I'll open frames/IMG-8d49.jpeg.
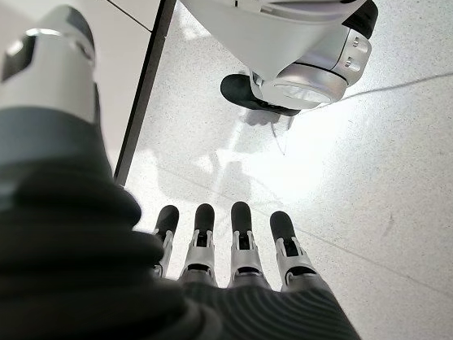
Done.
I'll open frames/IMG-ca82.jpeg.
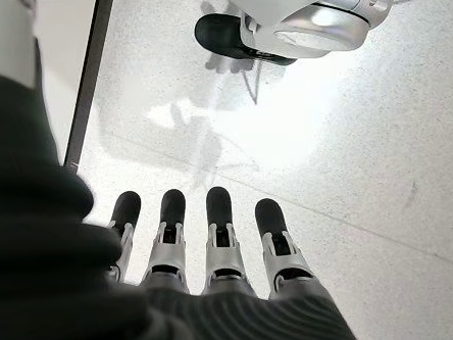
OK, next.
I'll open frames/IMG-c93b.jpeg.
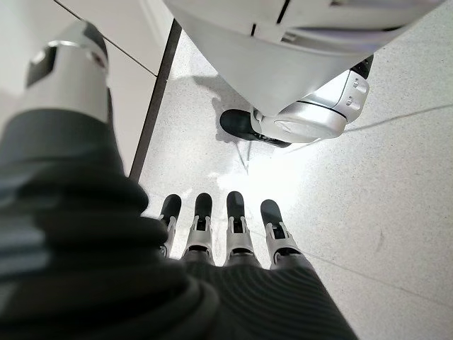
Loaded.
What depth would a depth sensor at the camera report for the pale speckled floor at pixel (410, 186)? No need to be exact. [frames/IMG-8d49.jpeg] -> Looking through the camera, the pale speckled floor at pixel (410, 186) is about 58 cm away.
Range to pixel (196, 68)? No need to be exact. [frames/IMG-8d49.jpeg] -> Pixel (196, 68) sits 61 cm from the camera.
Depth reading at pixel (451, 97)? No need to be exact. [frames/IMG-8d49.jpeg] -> Pixel (451, 97) is at a depth of 54 cm.
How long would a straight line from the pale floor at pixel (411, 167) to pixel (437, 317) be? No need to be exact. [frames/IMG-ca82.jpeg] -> Straight-line distance, the pale floor at pixel (411, 167) to pixel (437, 317): 30 cm.
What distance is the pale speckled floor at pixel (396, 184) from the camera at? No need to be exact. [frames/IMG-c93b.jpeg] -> The z-distance from the camera to the pale speckled floor at pixel (396, 184) is 54 cm.
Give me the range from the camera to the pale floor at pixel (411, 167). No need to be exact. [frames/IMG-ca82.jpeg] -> The camera's distance to the pale floor at pixel (411, 167) comes out to 63 cm.
